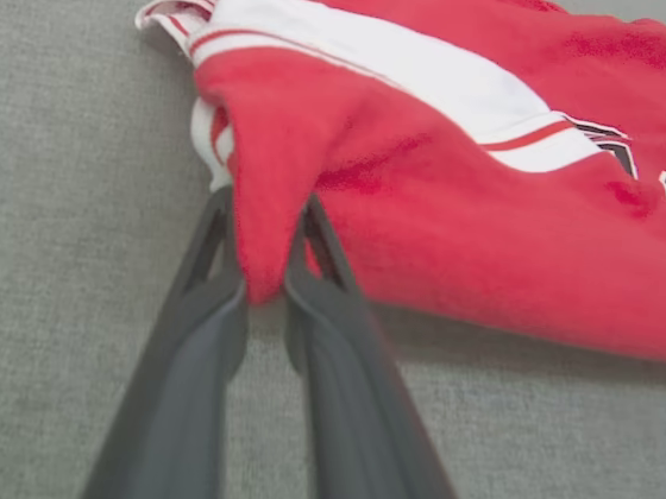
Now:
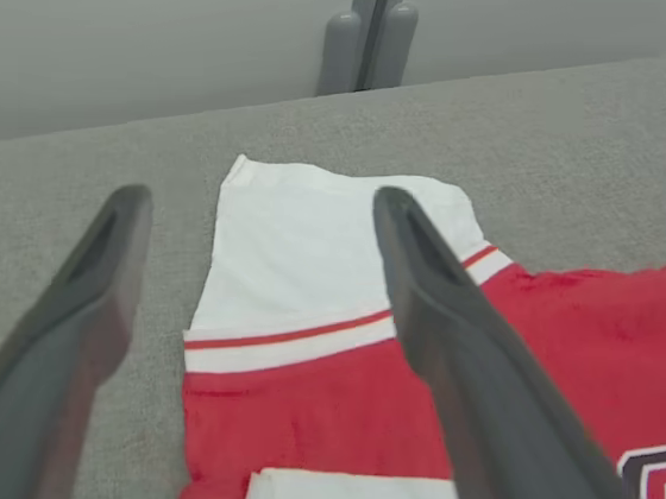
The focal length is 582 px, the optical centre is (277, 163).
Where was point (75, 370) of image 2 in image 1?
on the gripper
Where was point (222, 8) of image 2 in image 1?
out of view
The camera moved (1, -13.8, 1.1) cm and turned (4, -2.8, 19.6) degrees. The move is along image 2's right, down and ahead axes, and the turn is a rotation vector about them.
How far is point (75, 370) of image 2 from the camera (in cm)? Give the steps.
In image 1: it moves with the camera, so can't triangulate
Estimated depth ≈ 7.2 cm
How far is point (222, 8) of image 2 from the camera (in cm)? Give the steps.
In image 1: out of view, so can't triangulate
Estimated depth ≈ 61.5 cm
